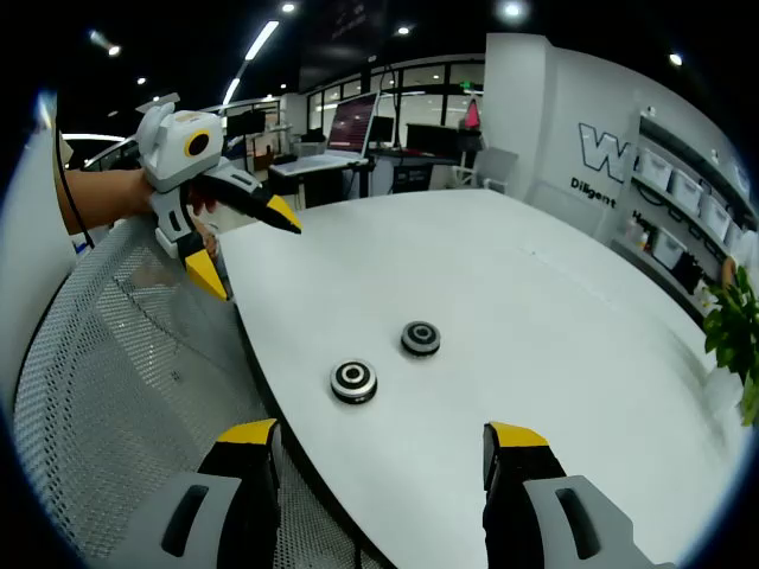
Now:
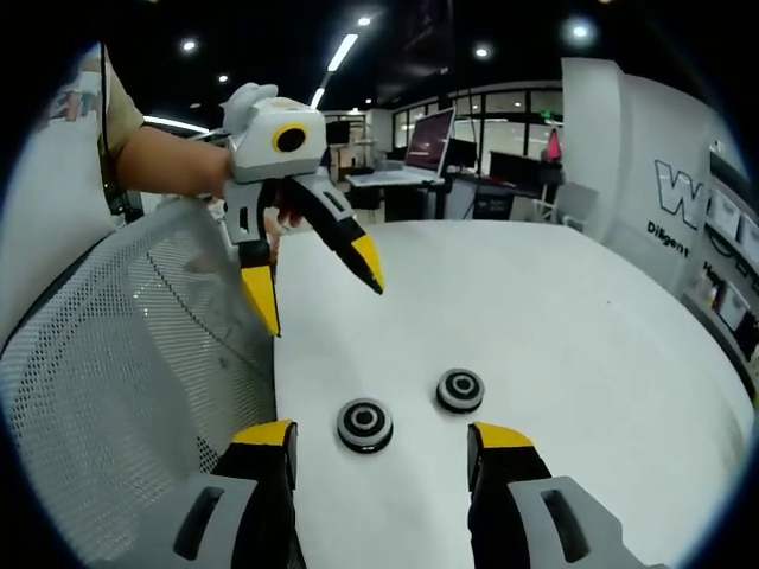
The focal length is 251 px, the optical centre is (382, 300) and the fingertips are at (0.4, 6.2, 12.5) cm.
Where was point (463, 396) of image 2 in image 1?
[424, 342]
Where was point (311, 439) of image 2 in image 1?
[310, 403]
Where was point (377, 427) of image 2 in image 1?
[365, 379]
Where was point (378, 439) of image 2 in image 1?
[368, 389]
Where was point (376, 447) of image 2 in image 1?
[367, 396]
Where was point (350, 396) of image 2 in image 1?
[333, 358]
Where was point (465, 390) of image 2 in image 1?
[425, 337]
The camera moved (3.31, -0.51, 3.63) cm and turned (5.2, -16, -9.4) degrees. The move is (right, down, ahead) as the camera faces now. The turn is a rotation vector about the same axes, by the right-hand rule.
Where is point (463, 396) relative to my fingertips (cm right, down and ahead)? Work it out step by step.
Same point in image 1: (424, 342)
Lens distortion: too large to triangulate
Estimated depth ≈ 19.0 cm
Right of the camera ≈ 6.6 cm
Down from the camera ≈ 8.0 cm
Offset = (right, down, depth) - fingertips = (6.6, 8.0, 19.0) - (0.4, 6.2, 12.5) = (6.2, 1.8, 6.5) cm
Between the fingers? no
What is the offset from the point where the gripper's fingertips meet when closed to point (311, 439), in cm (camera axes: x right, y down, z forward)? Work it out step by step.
Same point in image 1: (310, 403)
Lens distortion: large, but it has little effect on this depth
Without the rotation = (310, 403) rotated by (-5.2, 16, 9.4) degrees = (363, 417)
Parallax in x = 363 - 311 = 52 px
Pixels from centre = 363 - 382 = -19 px
Depth = (focal length × move right - pixels from centre × move ahead) / parallax = (251 × 3.31 - (-19) × 3.63) / 52 = (830.81 - (-68.97)) / 52 = 899.78 / 52 = 17.3 cm
Right of the camera ≈ -5.7 cm
Down from the camera ≈ 11.1 cm
Offset = (right, down, depth) - fingertips = (-5.7, 11.1, 17.3) - (0.4, 6.2, 12.5) = (-6.1, 4.9, 4.8) cm
Between the fingers? no
